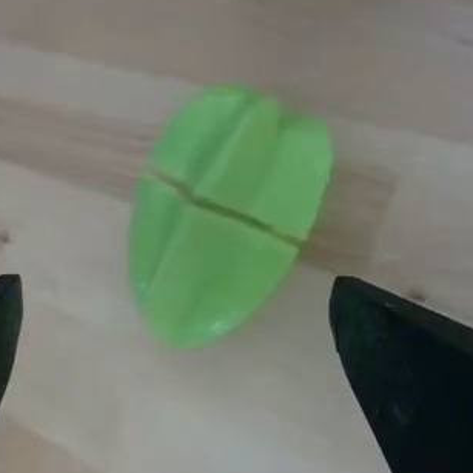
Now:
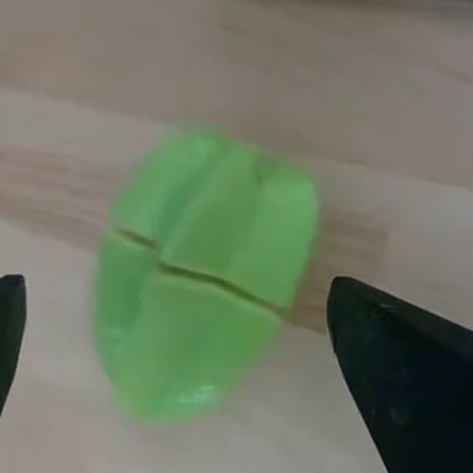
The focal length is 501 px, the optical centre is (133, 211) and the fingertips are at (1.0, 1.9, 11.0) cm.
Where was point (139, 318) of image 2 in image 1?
[168, 254]
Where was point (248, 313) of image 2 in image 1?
[269, 249]
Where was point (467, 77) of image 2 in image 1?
out of view
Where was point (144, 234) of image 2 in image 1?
[178, 178]
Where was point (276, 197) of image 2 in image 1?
[296, 144]
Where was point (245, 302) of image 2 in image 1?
[267, 239]
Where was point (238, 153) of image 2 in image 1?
[263, 103]
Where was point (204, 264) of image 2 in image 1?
[230, 206]
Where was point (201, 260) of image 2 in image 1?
[228, 202]
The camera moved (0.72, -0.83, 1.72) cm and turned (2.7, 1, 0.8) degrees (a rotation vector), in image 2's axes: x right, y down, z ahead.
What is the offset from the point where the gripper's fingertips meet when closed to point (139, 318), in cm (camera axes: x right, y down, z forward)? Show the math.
Match in image 1: (168, 254)
Lens distortion: small
Without the rotation = (168, 254) rotated by (-2.7, -1, -0.8) degrees = (160, 277)
Disparity in y = 277 - 318 = -41 px
Pixels from centre = 277 - 211 = 66 px
Depth = (focal length · move down - pixels from centre · move ahead) / disparity = (501 · (-0.83) - 66 · 1.72) / (-41) = (-415.83 - 113.52) / (-41) = -529.35 / (-41) = 12.9 cm
Right of the camera = (x - centre x) · depth / focal length = (139 - 133) · 12.9 / 501 = 0.2 cm
Down from the camera = (y - centre y) · depth / focal length = (318 - 211) · 12.9 / 501 = 2.8 cm
Offset = (right, down, depth) - fingertips = (0.2, 2.8, 12.9) - (1.0, 1.9, 11.0) = (-0.8, 0.9, 1.9) cm
Between the fingers? no
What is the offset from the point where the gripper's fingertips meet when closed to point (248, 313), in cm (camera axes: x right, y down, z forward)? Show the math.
Match in image 1: (269, 249)
Lens distortion: small
Without the rotation = (269, 249) rotated by (-2.7, -1, -0.8) degrees = (261, 271)
Disparity in y = 271 - 313 = -42 px
Pixels from centre = 271 - 211 = 60 px
Depth = (focal length · move down - pixels from centre · move ahead) / disparity = (501 · (-0.83) - 60 · 1.72) / (-42) = (-415.83 - 103.2) / (-42) = -519.03 / (-42) = 12.4 cm
Right of the camera = (x - centre x) · depth / focal length = (248 - 133) · 12.4 / 501 = 2.8 cm
Down from the camera = (y - centre y) · depth / focal length = (313 - 211) · 12.4 / 501 = 2.5 cm
Offset = (right, down, depth) - fingertips = (2.8, 2.5, 12.4) - (1.0, 1.9, 11.0) = (1.8, 0.6, 1.4) cm
Between the fingers? maybe
